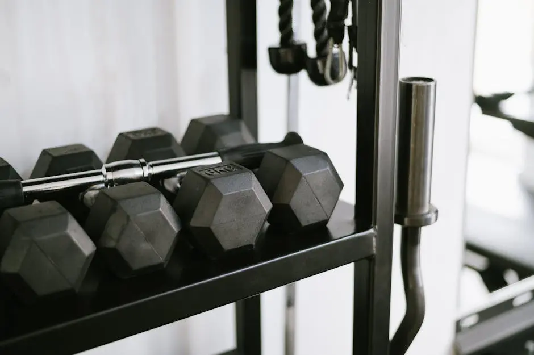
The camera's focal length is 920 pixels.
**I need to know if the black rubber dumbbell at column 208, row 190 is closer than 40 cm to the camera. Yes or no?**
no

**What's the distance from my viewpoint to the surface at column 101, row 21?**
Around 119.4 cm.

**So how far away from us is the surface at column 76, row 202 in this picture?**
The surface at column 76, row 202 sits about 100.8 cm away.

